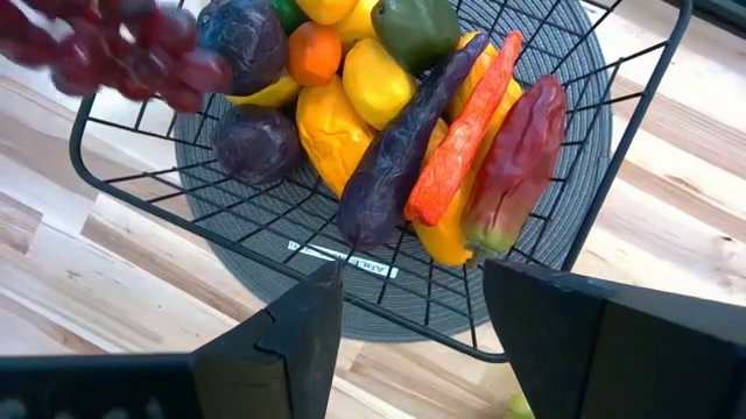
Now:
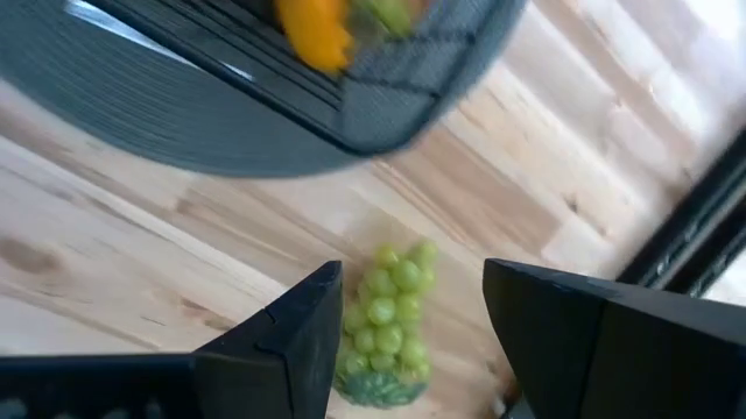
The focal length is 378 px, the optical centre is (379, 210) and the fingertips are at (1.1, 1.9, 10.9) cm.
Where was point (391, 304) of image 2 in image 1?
out of view
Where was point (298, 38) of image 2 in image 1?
[433, 248]
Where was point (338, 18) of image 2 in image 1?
[460, 242]
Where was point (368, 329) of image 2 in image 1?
out of view
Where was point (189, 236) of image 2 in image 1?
[360, 390]
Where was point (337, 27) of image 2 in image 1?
[460, 246]
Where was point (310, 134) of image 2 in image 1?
[443, 307]
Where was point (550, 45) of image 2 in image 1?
[641, 207]
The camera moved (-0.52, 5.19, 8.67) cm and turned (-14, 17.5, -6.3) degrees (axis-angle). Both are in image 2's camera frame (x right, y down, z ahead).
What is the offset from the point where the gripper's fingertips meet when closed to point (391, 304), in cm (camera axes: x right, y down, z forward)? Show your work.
Same point in image 1: out of view, so can't triangulate
Estimated depth ~ 24.3 cm
Right of the camera = (x - centre x) * depth / focal length = (391 - 379) * 24.3 / 378 = 0.8 cm
Down from the camera = (y - centre y) * depth / focal length = (304 - 210) * 24.3 / 378 = 6.0 cm
Offset = (right, down, depth) - fingertips = (0.8, 6.0, 24.3) - (1.1, 1.9, 10.9) = (-0.3, 4.1, 13.4) cm
Would the fingertips close on that exact spot? no
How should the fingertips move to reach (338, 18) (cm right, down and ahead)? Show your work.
Same point in image 1: (460, 242)
Lens distortion: small
With the camera's turn undone = (460, 242) rotated by (14, -17.5, 6.3) degrees = (344, 151)
Parallax in y = 151 - 18 = 133 px
Pixels from centre = 151 - 210 = -59 px
Depth = (focal length * move down - pixels from centre * move ahead) / parallax = (378 * 5.19 - (-59) * 8.67) / 133 = (1961.82 - (-511.53)) / 133 = 2473.35 / 133 = 18.6 cm
Right of the camera ~ -2.0 cm
Down from the camera ~ -9.6 cm
Offset = (right, down, depth) - fingertips = (-2.0, -9.6, 18.6) - (1.1, 1.9, 10.9) = (-3.1, -11.5, 7.7) cm
Would the fingertips close on that exact spot? no
